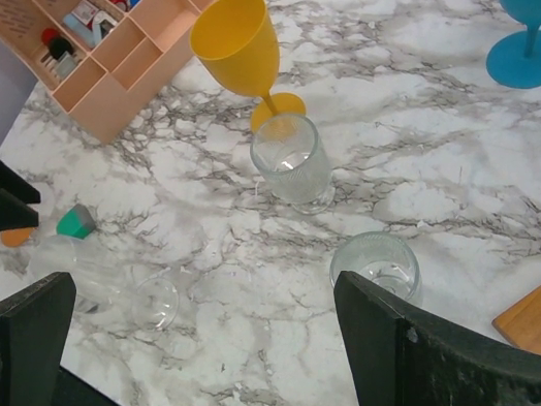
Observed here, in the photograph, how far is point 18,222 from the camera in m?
0.370

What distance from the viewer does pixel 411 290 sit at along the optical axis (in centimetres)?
34.9

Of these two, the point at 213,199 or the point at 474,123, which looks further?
the point at 213,199

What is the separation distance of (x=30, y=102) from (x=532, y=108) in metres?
0.780

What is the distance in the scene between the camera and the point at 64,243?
623 millimetres

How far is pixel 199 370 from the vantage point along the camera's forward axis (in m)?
0.487

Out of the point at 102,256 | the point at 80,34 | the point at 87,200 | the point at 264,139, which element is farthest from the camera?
the point at 80,34

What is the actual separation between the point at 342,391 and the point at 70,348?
0.351 m

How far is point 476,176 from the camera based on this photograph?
0.481 meters

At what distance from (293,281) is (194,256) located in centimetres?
13.2

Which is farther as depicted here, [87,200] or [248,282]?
[87,200]

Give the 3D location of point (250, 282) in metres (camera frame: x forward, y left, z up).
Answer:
(0.511, 0.024, -0.091)

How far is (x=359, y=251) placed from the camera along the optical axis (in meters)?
0.388

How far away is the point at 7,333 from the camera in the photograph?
9.5 cm

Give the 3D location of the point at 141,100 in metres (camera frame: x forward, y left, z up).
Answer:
(0.677, 0.198, 0.156)

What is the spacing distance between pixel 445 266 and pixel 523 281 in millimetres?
66

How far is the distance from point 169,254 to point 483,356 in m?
0.512

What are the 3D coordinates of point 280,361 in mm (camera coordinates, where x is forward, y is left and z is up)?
(465, -10, -166)

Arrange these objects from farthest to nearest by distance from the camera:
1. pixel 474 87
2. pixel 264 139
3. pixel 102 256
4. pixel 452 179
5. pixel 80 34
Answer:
1. pixel 80 34
2. pixel 102 256
3. pixel 474 87
4. pixel 452 179
5. pixel 264 139

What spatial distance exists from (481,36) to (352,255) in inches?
13.03

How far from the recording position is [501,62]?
1.713 ft

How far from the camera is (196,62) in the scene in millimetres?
687

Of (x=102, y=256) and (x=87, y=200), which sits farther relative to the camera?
(x=87, y=200)
